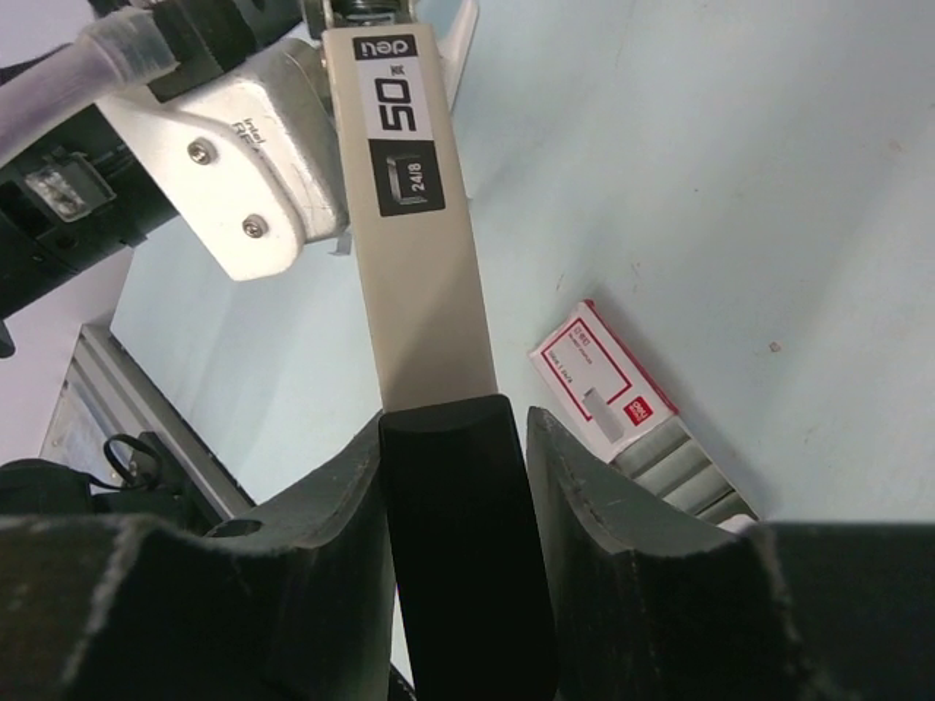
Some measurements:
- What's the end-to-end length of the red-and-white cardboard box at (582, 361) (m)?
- around 0.065 meters
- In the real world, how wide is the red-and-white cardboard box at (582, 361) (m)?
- around 0.040 meters
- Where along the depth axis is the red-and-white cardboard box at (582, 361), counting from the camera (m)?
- around 0.275 meters
